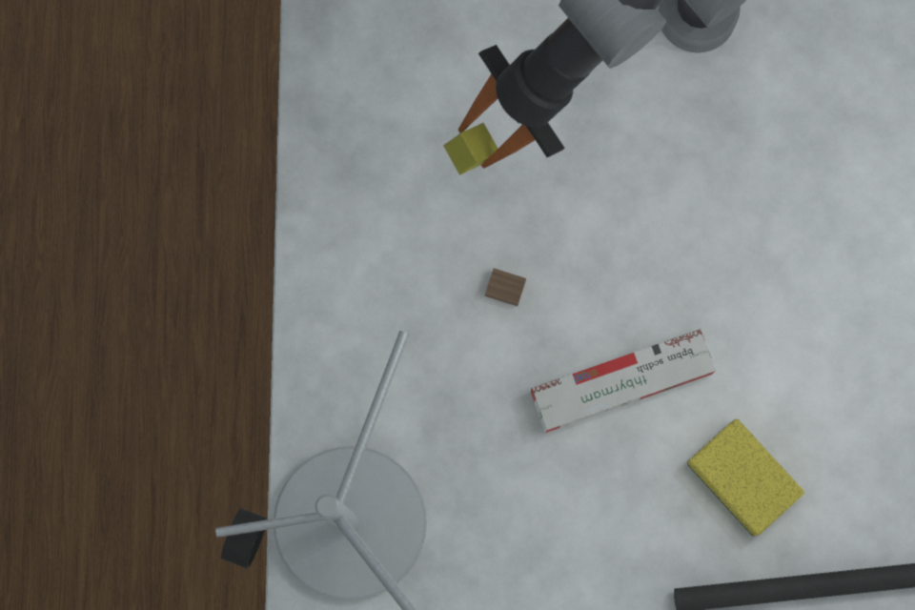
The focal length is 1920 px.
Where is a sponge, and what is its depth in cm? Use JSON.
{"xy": [745, 477], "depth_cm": 197.9}
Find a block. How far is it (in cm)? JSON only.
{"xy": [471, 148], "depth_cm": 186.5}
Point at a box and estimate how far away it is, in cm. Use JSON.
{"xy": [622, 380], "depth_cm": 199.3}
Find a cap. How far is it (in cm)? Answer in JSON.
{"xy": [243, 542], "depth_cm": 181.9}
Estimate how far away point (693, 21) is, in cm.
203.5
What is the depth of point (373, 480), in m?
1.999
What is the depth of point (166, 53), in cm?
301.3
